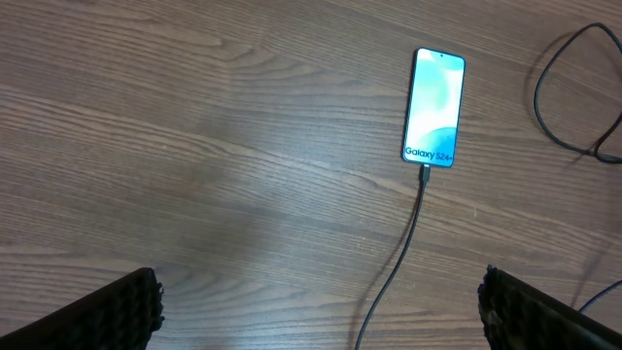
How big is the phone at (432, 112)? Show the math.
True size ≈ 15.6 cm
Edges: (427, 163), (440, 51)
Size in the image = sqrt((440 - 427)^2 + (163 - 51)^2) = 113 px
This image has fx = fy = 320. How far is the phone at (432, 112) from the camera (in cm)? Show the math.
Distance = focal length * true size / size in the image = 320 * 15.6 / 113 = 44.2 cm
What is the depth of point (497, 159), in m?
0.458
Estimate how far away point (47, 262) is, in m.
0.348
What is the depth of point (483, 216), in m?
0.452
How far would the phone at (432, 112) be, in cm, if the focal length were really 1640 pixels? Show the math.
Distance = focal length * true size / size in the image = 1640 * 15.6 / 113 = 226.4 cm
